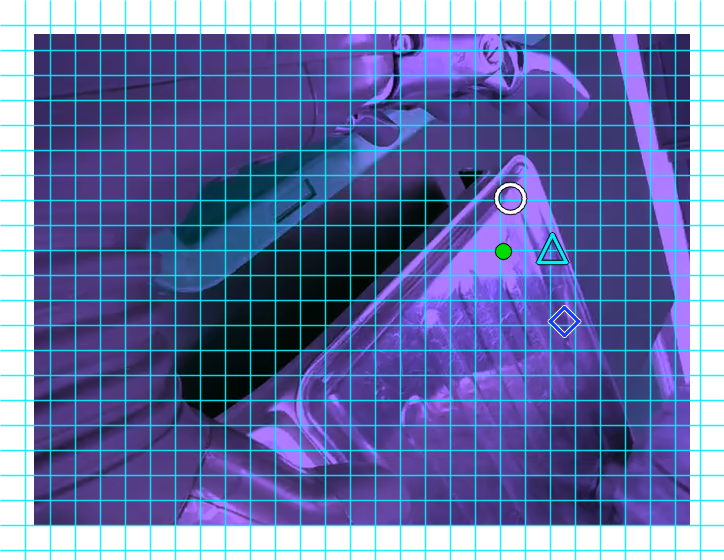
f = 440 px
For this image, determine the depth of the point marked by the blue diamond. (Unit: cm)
approx. 31.2 centimeters
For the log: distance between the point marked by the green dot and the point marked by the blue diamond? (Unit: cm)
approx. 8.6 centimeters
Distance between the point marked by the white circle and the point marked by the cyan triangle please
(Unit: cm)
approx. 5.6 centimeters
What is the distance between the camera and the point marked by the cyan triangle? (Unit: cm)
approx. 30.1 centimeters
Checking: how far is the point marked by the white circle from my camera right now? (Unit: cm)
approx. 27.5 centimeters
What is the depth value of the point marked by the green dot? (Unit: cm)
approx. 27.2 centimeters
